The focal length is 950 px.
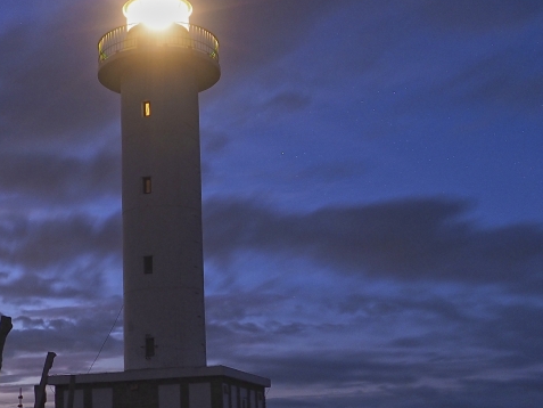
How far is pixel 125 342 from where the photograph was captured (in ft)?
88.7

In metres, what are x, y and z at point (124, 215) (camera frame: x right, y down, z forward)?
(-4.40, 0.35, 28.04)

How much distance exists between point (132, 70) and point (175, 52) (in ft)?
4.74

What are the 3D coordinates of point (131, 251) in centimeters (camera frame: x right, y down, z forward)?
(-413, 138, 2757)

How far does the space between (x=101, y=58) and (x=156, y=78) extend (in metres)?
2.18

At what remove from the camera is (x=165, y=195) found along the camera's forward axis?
27675 millimetres

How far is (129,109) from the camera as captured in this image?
95.1ft

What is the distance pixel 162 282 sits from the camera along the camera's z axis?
27.0 meters

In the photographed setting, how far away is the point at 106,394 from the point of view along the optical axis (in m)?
25.4

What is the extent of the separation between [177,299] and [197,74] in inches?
294

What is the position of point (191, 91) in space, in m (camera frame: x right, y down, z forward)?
(-2.51, -3.47, 29.57)

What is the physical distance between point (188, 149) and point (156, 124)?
1215 mm

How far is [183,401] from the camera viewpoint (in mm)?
24753

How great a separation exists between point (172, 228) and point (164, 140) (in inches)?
108

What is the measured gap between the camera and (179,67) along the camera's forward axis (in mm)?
29408

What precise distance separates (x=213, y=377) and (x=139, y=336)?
3134 millimetres

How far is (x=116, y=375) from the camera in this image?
25493mm

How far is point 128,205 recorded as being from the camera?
91.6 feet
